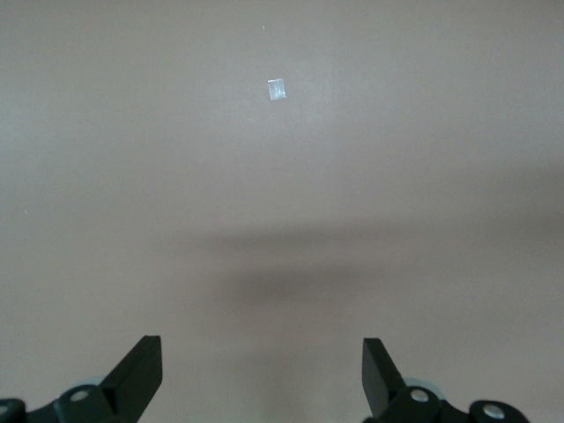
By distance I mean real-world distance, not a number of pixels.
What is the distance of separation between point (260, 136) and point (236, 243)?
183 millimetres

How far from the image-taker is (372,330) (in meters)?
0.601

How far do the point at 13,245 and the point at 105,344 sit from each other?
0.776 feet

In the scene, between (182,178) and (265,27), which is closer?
(265,27)

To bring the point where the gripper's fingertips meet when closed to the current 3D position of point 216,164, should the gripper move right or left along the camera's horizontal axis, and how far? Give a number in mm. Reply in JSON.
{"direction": "left", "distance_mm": 101}

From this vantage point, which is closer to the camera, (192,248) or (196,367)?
(192,248)

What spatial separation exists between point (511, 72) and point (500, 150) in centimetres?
11.6

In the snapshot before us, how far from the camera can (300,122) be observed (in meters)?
0.539

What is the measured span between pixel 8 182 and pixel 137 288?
0.914 feet

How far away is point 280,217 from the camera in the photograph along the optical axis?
0.570 metres

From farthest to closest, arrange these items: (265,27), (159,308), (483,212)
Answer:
(159,308)
(483,212)
(265,27)

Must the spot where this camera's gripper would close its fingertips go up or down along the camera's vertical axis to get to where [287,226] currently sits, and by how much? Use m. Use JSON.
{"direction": "up", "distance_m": 0.043}

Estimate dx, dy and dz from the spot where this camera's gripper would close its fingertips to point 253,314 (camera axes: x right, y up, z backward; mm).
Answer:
(-45, -113, -439)

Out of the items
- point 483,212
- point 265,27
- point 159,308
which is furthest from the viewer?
point 159,308

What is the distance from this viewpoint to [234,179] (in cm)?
56.1

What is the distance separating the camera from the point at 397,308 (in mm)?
594

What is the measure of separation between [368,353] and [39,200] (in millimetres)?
636

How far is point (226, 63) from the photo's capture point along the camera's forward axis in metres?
0.525

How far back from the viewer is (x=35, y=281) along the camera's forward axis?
0.605 metres

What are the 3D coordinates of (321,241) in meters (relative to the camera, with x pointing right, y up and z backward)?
(0.061, -0.045, -0.576)

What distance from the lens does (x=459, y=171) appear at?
1.794ft

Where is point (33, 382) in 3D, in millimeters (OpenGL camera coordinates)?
(-476, -318, -644)

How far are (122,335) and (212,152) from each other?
37.5 centimetres

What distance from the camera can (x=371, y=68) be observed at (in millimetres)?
520

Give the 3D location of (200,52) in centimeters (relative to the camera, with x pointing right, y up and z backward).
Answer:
(-13.0, 25.1, -52.3)

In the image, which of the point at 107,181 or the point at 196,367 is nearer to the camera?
the point at 107,181

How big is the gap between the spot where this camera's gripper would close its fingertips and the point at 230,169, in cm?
42.4
